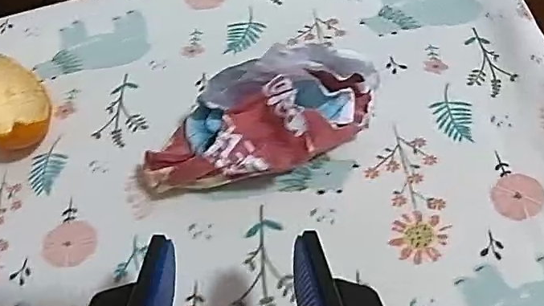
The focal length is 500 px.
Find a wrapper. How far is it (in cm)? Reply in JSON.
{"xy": [265, 121], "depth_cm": 17.1}
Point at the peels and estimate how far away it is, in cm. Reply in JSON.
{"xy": [18, 104], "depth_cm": 22.1}
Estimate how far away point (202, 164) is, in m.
0.174
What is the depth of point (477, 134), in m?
0.183
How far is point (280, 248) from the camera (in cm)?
16.7
